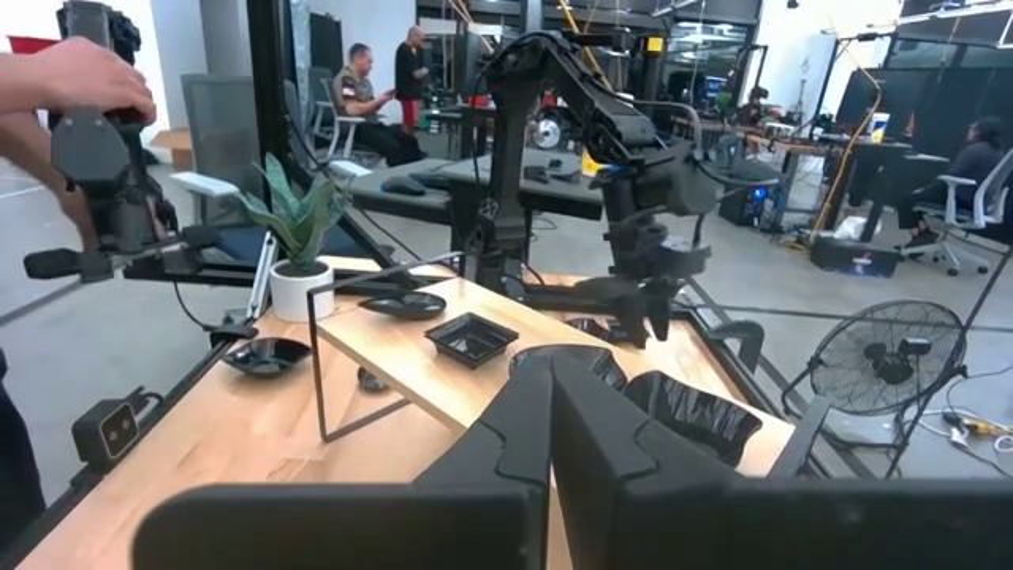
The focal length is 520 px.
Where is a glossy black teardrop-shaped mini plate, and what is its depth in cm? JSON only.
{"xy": [413, 306], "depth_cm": 50.5}
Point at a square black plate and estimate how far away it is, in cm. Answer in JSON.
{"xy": [469, 338], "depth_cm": 45.9}
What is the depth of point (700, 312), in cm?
92.2
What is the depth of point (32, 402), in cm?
180.1
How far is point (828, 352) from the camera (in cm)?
195.6
